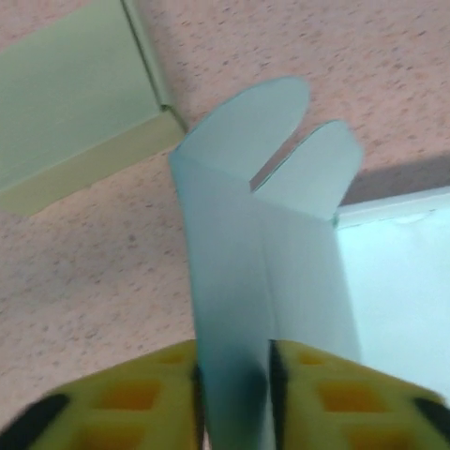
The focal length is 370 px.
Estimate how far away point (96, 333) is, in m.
0.26
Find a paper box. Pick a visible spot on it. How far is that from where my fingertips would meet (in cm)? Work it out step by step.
Where the fingertips would meet: at (240, 358), depth ≈ 9.3 cm
Paper box: at (65, 108), depth ≈ 24.7 cm
Ahead = object depth − fingertip depth = 24.7 − 9.3 = 15.4 cm
Right of the fingertips ≈ -11.7 cm
Down from the fingertips ≈ -11.3 cm
Distance = √(ahead² + right² + down²) = √(15.4² + (-11.7)² + (-11.3)²) = 22.4 cm
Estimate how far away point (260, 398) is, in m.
0.09
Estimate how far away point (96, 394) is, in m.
0.06
